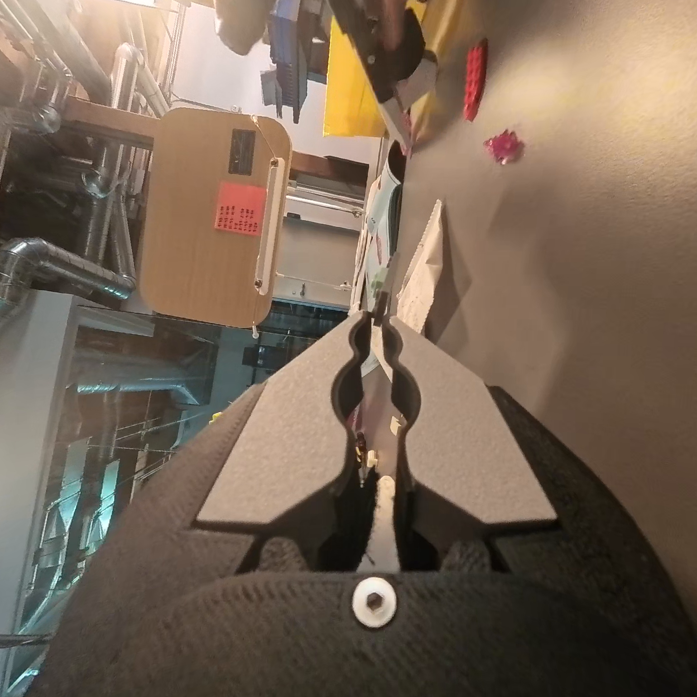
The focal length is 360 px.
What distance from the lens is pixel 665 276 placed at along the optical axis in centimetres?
7.6

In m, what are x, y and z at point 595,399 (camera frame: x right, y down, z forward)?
(0.066, 0.014, 0.090)

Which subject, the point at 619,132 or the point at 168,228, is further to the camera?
the point at 168,228

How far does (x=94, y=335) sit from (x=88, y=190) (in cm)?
149.0

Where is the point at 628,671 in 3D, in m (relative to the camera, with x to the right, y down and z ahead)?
(0.034, 0.039, 0.040)

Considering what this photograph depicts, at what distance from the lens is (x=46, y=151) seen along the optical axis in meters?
3.114

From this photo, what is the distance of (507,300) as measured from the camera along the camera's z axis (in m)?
0.141

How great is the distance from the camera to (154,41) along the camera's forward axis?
4159 mm

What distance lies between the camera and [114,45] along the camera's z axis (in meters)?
3.407

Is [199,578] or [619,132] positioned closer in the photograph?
[199,578]

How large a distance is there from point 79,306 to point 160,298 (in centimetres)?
276.8

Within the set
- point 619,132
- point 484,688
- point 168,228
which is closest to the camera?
point 484,688

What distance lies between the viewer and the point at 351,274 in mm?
4471

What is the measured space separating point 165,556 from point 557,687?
0.191 ft

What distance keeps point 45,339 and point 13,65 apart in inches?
71.51

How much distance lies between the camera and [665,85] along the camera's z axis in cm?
8.3

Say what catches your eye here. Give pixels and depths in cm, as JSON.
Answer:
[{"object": "red studded plate", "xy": [474, 81], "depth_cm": 20.6}]

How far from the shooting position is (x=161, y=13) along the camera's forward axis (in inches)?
167.35
